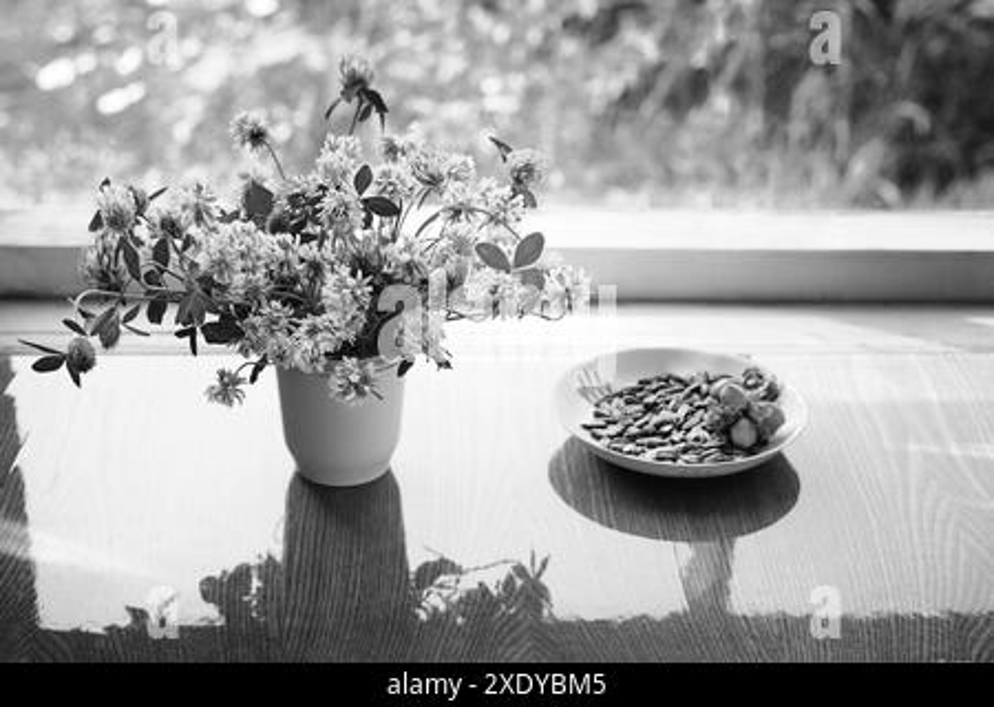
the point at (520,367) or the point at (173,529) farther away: point at (520,367)
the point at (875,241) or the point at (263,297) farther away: point at (875,241)
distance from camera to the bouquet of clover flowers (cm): 108.1
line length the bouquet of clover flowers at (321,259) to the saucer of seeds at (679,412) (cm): 27.3
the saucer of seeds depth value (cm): 123.4
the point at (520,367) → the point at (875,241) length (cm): 39.1
